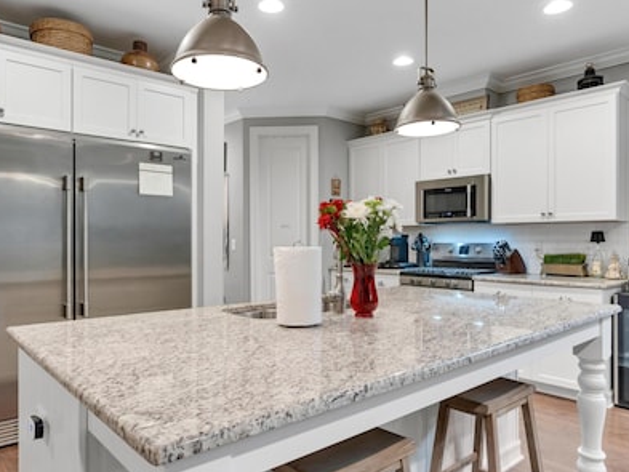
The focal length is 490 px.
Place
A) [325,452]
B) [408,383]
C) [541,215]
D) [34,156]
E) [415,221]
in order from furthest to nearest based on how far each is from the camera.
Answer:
[415,221] > [541,215] > [34,156] > [325,452] > [408,383]

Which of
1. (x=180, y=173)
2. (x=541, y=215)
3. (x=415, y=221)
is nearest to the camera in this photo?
(x=180, y=173)

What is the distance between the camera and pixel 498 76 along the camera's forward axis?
435 centimetres

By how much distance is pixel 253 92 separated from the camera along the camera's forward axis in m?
4.62

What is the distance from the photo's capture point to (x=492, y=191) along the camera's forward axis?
4289mm

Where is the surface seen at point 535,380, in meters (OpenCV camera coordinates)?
(1.66, 1.09, 3.76)

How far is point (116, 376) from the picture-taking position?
40.0 inches

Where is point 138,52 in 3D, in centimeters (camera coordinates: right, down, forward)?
(-120, -125, 324)

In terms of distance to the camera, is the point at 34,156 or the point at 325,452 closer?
the point at 325,452

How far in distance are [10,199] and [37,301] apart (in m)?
0.58

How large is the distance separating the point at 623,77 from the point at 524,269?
166 cm

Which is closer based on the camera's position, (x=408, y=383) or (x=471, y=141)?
(x=408, y=383)

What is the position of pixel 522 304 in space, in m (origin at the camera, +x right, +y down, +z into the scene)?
(0.90, 0.30, 2.16)

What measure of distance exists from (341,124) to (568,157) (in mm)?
2393

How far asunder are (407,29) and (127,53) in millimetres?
1926

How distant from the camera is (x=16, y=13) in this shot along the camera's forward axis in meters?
2.88

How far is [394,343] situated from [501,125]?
3.34 m

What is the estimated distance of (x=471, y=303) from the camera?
86.8 inches

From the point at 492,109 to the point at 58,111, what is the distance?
3.39m

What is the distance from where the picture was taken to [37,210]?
2.63 metres

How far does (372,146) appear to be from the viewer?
207 inches

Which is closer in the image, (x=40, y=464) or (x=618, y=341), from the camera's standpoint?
(x=40, y=464)

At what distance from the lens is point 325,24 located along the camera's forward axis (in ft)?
10.7
